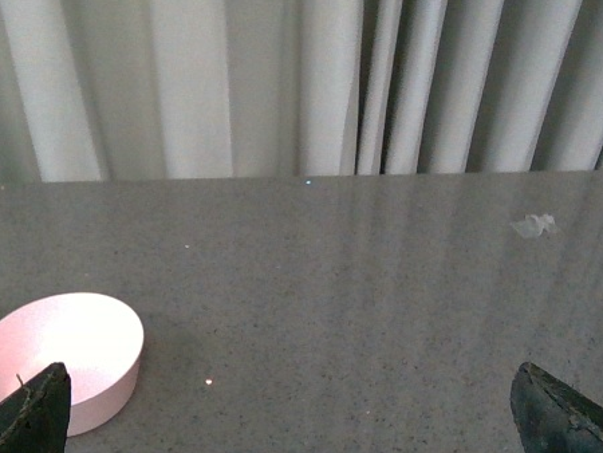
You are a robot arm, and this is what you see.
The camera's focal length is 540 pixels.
(1) Tell me the sideways distance I'd have to cover to line up with the bowl at (x=87, y=331). Tell me briefly.
Solution: From here, 5.5 inches left.
(2) remaining TCP advance to the bowl at (x=87, y=331)? Tell me briefly.
Solution: Estimated 10.7 inches.
